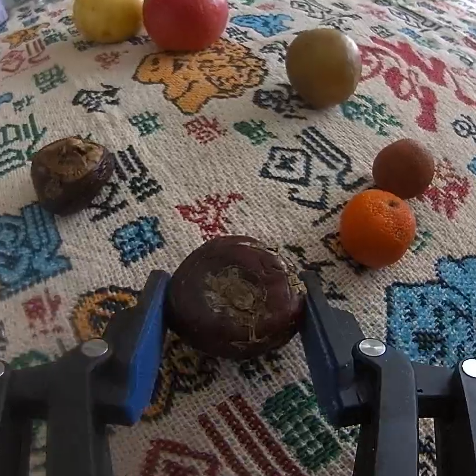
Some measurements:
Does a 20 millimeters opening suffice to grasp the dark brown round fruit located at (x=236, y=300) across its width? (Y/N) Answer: N.
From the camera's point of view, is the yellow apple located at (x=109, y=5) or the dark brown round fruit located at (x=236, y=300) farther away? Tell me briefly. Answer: Probably the yellow apple.
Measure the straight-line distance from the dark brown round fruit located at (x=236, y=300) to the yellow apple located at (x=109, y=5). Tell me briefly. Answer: The distance is about 255 millimeters.
